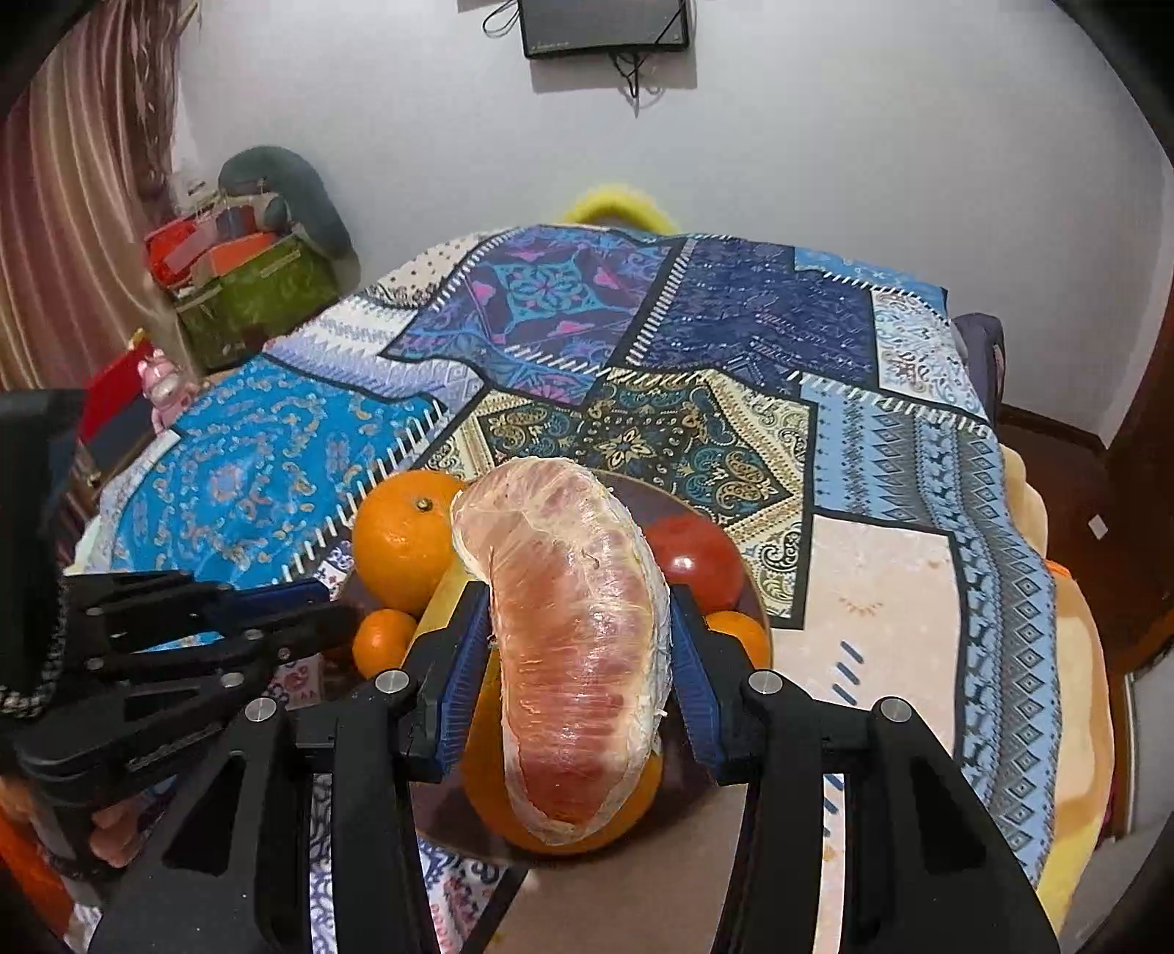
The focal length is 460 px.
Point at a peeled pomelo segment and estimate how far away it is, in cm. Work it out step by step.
Location: (564, 561)
Opposite edges: (501, 660), (667, 623)
Size in pixels = sqrt((667 - 501)^2 + (660 - 623)^2) = 170 px
Real size ≈ 3.9 cm
Depth = focal length * real size / size in pixels = 460 * 3.9 / 170 = 10.6 cm
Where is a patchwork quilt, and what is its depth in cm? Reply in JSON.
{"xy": [792, 392], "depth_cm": 30.0}
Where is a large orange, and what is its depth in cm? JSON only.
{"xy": [401, 538], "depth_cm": 17.2}
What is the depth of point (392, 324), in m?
0.39
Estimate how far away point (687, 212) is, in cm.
100.0
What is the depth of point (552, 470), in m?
0.12
